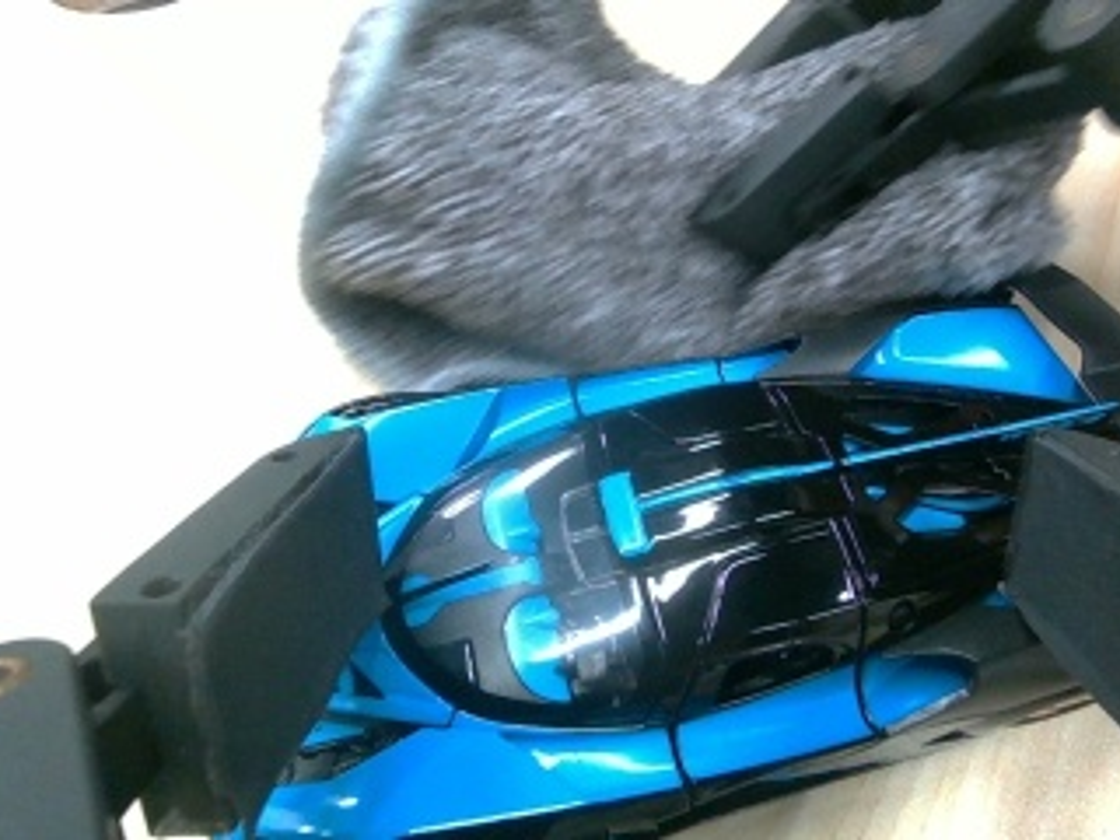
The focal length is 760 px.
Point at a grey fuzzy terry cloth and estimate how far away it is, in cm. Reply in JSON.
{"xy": [509, 260], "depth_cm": 12.3}
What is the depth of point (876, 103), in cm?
11.8
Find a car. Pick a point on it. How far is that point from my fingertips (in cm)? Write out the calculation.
Where the fingertips would meet: pixel (685, 470), depth ≈ 11.4 cm
Car: pixel (698, 624), depth ≈ 9.3 cm
Forward = object depth - fingertip depth = 9.3 - 11.4 = -2.1 cm
Right of the fingertips ≈ 0.0 cm
Down from the fingertips ≈ 1.7 cm
Distance = √(forward² + right² + down²) = √((-2.1)² + 0.0² + 1.7²) = 2.7 cm
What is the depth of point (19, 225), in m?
0.167
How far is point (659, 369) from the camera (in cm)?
12.6
